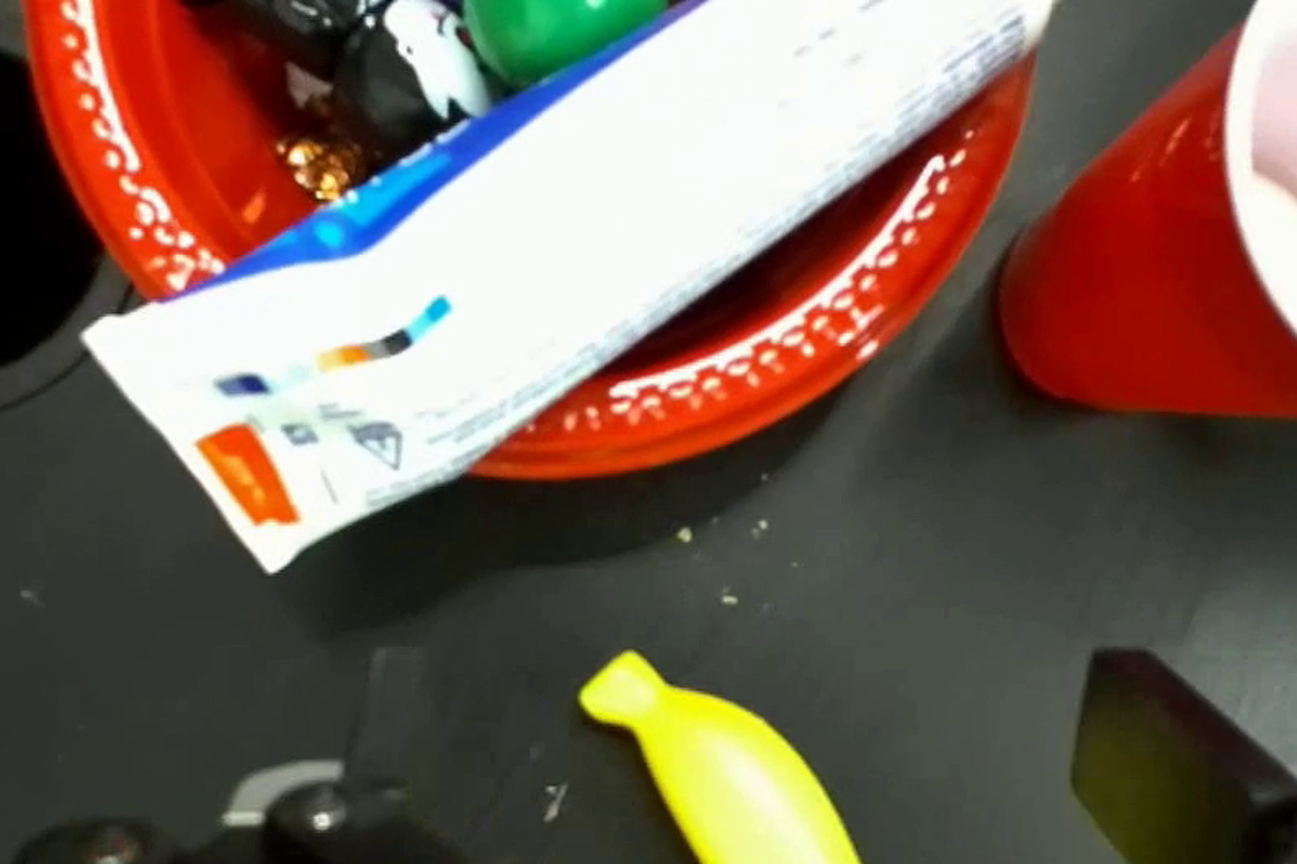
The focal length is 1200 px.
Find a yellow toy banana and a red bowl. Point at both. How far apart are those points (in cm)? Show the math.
Yellow toy banana: pixel (762, 819), depth ≈ 22.9 cm
Red bowl: pixel (598, 435), depth ≈ 20.7 cm
Offset across the image ≈ 7.8 cm
Depth offset = 22.9 − 20.7 = 2.2 cm
Straight-line distance = √(offset across the image² + depth offset²) = √(7.8² + 2.2²) = 8.1 cm
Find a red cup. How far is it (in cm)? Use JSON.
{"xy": [1154, 296], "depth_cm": 19.2}
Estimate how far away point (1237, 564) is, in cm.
25.6
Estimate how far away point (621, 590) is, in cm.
25.4
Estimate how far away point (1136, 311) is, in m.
0.200
